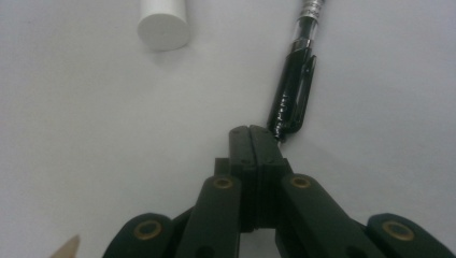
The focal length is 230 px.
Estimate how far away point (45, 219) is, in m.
0.117
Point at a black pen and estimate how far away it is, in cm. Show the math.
Location: (287, 113)
Opposite edges: (284, 67), (312, 73)
Span in pixels = sqrt((312 - 284)**2 + (73 - 67)**2) = 29 px
Physical span ~ 1.4 cm
Depth = focal length * physical span / span in pixels = 230 * 1.4 / 29 = 11.1 cm
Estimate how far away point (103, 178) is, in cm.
11.9
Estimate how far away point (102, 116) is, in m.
0.130
